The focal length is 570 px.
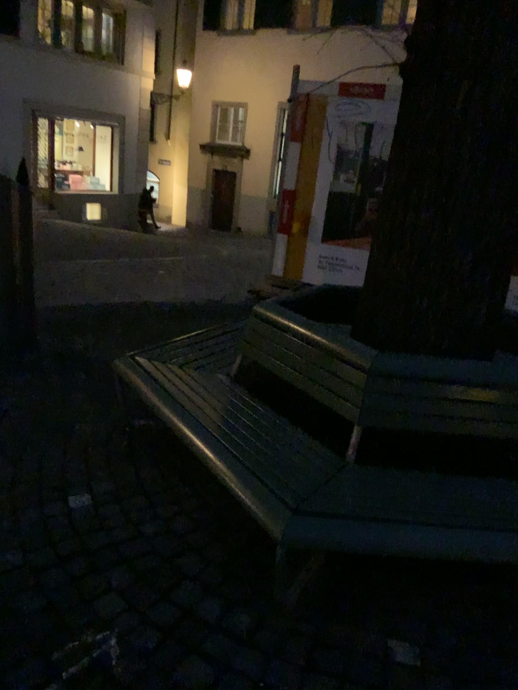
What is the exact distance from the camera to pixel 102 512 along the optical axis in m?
2.15

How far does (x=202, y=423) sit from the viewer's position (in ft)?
6.85

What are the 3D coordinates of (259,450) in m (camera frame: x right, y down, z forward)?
(0.00, 0.39, 1.98)

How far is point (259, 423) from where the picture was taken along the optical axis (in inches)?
87.0

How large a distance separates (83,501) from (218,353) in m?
1.12

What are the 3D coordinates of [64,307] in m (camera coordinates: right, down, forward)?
(-1.60, -0.25, 4.75)

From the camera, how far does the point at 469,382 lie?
2.01 m

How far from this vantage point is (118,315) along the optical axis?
4.77 meters

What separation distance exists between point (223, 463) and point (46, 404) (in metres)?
1.58

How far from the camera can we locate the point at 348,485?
1837mm

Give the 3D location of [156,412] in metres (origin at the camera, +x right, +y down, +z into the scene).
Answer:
(-0.40, 0.30, 2.27)

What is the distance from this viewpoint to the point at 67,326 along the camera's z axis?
14.3 feet

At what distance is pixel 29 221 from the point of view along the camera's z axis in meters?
3.55

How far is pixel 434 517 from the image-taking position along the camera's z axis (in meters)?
1.69
